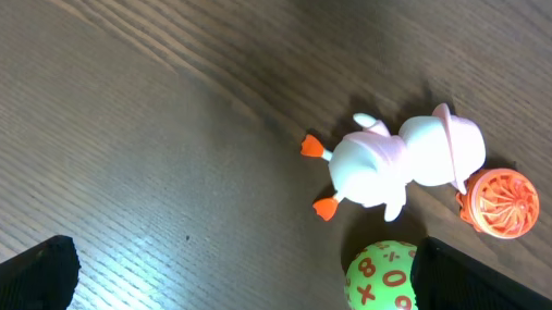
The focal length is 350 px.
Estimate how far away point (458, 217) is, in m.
0.283
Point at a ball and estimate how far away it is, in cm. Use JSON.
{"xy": [380, 294], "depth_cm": 21.7}
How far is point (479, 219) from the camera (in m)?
0.262
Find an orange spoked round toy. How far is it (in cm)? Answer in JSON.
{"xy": [499, 201], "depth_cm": 26.1}
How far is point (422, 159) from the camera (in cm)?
24.4
